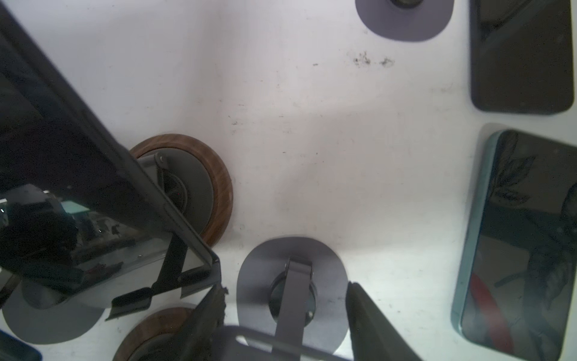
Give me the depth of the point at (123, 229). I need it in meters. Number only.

0.087

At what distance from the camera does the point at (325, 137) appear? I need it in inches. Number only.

6.3

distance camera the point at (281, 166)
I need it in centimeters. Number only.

15.9

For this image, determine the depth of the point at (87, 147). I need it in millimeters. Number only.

63

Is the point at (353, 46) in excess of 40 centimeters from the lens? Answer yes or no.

No.

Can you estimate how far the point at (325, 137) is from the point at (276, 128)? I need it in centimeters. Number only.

4.0

